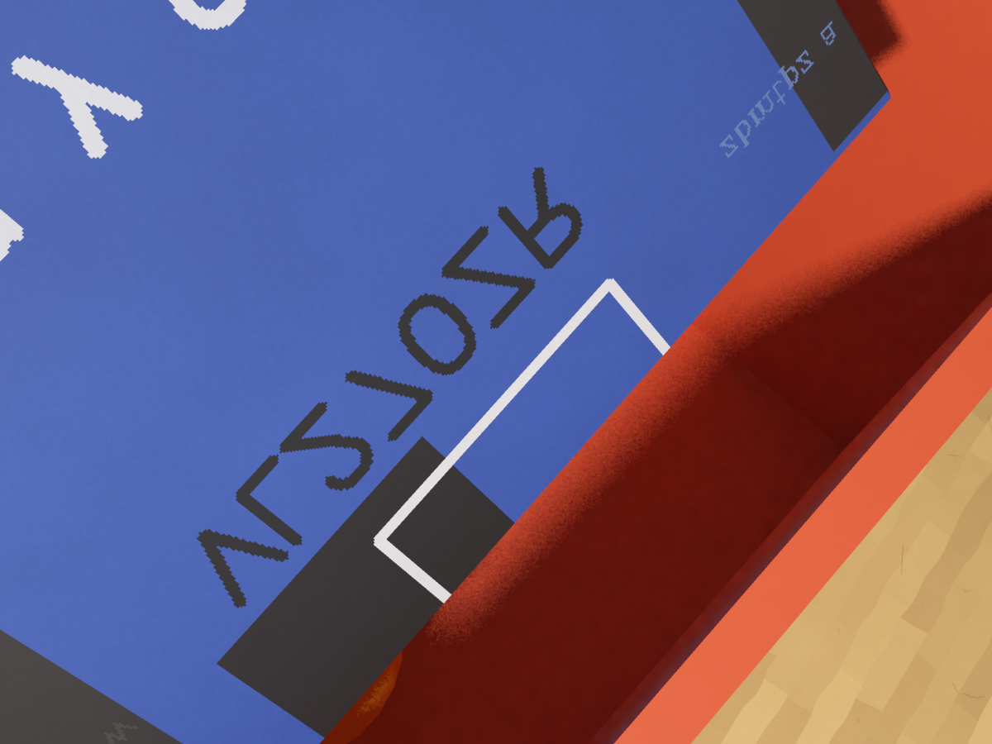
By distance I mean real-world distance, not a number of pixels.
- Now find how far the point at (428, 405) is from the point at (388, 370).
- About 0.4 inches.
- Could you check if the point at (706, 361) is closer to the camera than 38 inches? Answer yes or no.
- Yes.
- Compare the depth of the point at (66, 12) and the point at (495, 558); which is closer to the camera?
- The point at (66, 12).
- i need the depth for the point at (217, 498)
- About 7.1 inches.
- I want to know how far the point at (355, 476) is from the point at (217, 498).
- About 0.8 inches.
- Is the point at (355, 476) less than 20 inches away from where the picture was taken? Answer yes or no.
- Yes.
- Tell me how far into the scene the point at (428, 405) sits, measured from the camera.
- About 7.6 inches.
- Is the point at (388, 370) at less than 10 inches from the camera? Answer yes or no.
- Yes.
